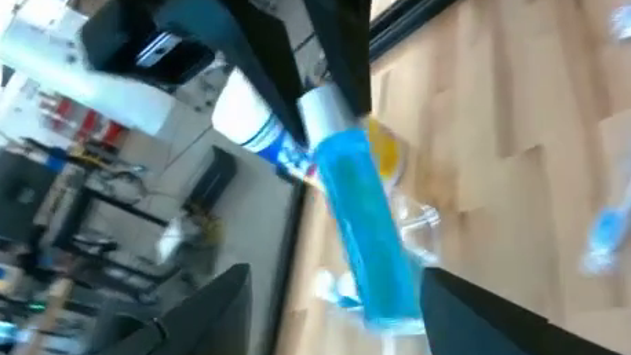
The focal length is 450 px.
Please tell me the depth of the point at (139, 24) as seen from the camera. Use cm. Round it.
Depth: 20 cm.

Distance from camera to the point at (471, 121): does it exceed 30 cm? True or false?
True.

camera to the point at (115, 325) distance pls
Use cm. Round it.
Its depth is about 268 cm.

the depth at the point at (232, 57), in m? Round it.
0.18 m or so.

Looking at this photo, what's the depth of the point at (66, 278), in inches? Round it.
It's 119 in away.

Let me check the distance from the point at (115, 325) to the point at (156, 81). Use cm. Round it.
Around 289 cm, point to point.

